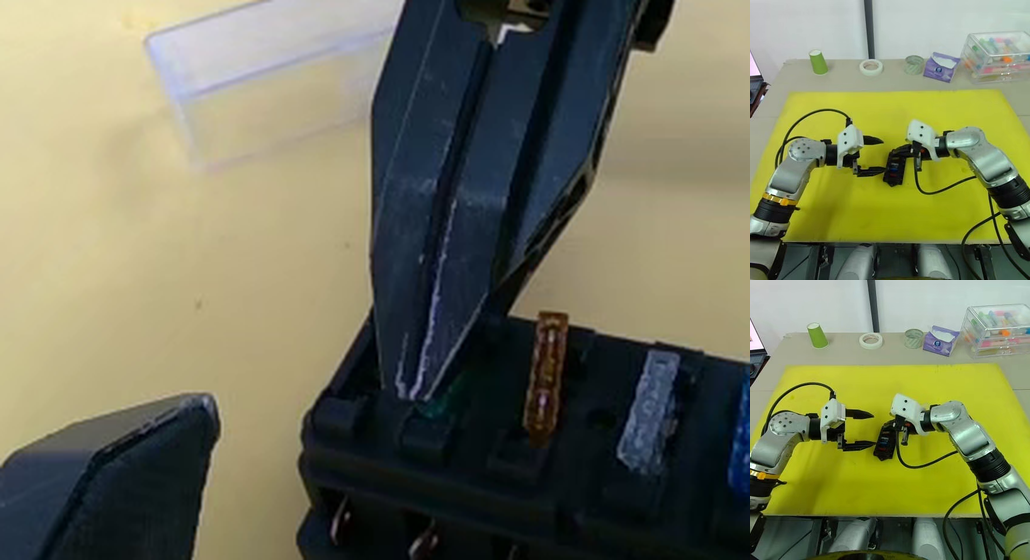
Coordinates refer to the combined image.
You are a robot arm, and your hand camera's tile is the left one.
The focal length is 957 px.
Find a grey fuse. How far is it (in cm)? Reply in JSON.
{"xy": [651, 415], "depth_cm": 14.3}
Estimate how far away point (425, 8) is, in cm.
14.2
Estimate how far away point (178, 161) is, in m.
0.248
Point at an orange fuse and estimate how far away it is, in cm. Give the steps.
Location: (550, 376)
Edge pixels: (536, 445), (555, 312)
Apparent size = √((555 − 536)² + (445 − 312)²) = 134 px
Actual size ≈ 2.1 cm
Depth = focal length × actual size ÷ apparent size = 957 × 2.1 ÷ 134 = 15.0 cm
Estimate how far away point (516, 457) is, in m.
0.144
